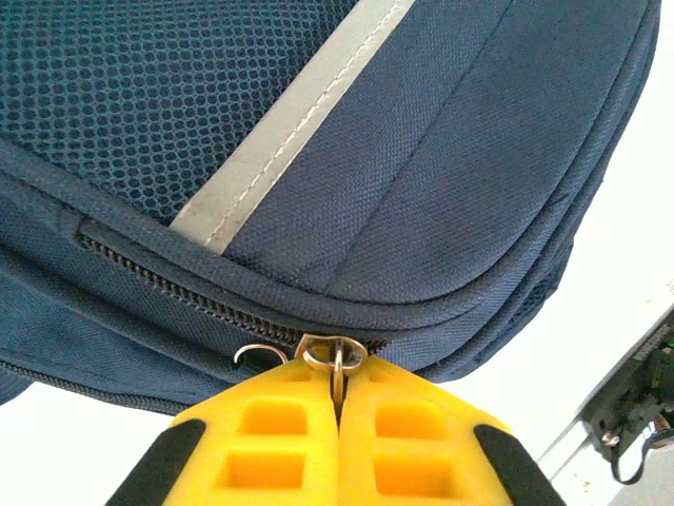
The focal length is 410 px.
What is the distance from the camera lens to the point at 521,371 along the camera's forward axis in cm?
31.8

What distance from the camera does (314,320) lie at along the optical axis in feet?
0.295

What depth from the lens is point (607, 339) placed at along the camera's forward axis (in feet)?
1.166

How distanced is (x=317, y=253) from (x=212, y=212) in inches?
0.99

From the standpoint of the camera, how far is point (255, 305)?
0.089m

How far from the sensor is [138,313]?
99 mm

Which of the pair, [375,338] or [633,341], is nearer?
[375,338]

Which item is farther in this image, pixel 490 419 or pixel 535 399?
pixel 535 399

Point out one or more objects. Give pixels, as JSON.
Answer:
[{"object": "backpack", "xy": [474, 158]}]

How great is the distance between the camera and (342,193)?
0.097 metres

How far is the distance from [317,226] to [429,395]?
43 mm

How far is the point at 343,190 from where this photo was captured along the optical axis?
3.82 inches

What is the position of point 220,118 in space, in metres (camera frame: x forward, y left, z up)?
(0.101, 0.028, 0.033)

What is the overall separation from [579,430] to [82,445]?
37.2 cm

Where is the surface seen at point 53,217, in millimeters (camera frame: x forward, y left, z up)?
(84, 58, 7)

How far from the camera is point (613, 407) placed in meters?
0.356

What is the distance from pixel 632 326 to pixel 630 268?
2.16 inches

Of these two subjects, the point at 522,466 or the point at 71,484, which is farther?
the point at 71,484
